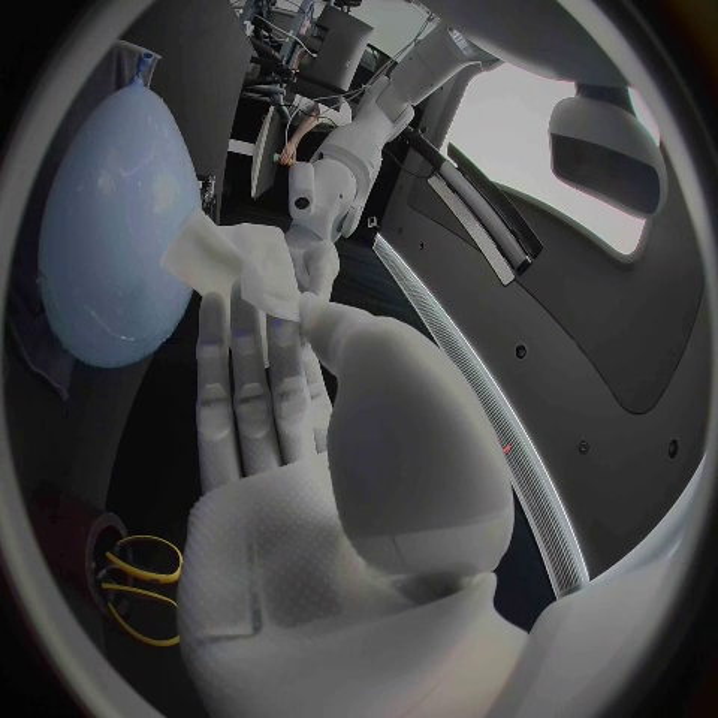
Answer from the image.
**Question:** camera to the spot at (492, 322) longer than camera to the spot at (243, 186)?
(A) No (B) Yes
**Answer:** (A)

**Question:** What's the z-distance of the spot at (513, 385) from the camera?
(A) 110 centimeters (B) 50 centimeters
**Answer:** (A)

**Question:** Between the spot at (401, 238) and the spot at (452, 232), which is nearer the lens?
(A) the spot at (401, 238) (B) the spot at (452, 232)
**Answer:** (B)

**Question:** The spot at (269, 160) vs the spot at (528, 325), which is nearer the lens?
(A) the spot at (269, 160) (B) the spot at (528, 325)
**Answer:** (B)

